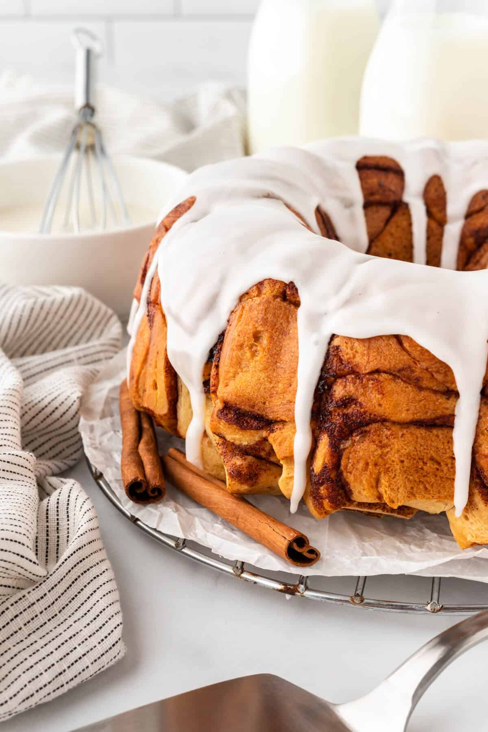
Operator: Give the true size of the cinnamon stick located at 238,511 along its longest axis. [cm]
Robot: 8.5
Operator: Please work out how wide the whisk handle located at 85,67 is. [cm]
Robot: 1.1
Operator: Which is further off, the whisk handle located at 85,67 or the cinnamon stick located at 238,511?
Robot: whisk handle
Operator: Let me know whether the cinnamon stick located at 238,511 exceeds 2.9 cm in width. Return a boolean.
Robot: false
